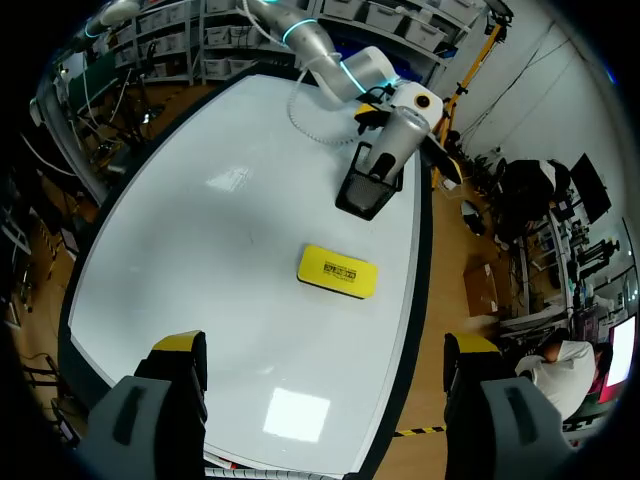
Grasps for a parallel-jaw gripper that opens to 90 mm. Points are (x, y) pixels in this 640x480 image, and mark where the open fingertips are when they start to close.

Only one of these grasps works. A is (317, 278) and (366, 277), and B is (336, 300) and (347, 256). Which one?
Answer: B

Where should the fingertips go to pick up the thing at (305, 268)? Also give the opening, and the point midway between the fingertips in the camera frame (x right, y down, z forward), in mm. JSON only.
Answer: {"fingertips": [[330, 302], [341, 251]], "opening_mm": 80, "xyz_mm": [16, 45, 303]}

